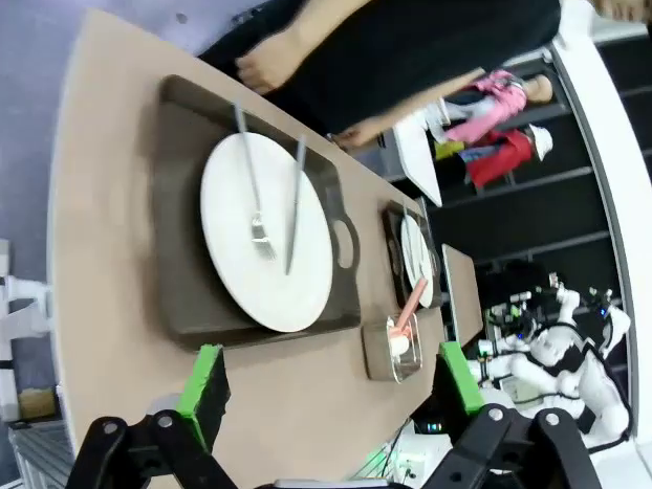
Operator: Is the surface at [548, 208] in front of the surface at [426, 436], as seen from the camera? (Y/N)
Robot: N
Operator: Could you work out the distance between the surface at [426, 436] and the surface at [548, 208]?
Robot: 110.9 inches or so.
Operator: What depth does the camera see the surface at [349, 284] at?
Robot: It's 25.4 inches away.
